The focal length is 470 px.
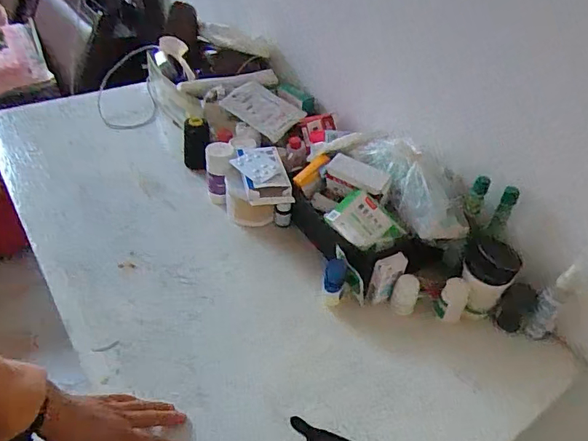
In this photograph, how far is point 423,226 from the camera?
2.280ft

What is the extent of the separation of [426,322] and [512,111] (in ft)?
1.101

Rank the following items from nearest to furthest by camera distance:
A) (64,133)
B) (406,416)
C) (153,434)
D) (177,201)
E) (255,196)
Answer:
(153,434) < (406,416) < (255,196) < (177,201) < (64,133)

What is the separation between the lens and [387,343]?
68.1cm

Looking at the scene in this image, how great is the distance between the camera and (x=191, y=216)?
891 millimetres

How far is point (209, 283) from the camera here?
2.492 ft

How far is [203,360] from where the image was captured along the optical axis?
0.650 meters

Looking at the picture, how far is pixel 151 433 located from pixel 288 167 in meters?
0.517

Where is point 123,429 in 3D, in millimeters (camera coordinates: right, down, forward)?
(-187, 230, 520)

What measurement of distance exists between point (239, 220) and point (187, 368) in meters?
0.311

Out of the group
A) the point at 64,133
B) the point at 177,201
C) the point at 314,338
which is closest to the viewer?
the point at 314,338

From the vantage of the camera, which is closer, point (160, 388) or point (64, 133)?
point (160, 388)

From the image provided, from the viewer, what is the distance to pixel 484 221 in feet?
2.365

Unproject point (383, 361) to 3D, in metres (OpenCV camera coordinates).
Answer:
(0.125, 0.196, 0.660)

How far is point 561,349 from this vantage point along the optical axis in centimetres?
68.1

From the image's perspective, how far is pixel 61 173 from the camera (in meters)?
0.994

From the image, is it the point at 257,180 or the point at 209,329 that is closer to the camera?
the point at 209,329

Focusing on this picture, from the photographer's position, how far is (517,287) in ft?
2.388

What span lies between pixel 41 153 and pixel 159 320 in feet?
1.847

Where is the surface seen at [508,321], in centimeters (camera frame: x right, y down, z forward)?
(31.8, 14.9, 70.2)

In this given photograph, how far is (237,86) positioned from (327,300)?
0.512 metres

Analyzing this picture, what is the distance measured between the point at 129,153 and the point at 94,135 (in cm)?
11.6

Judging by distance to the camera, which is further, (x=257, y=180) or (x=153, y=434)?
(x=257, y=180)
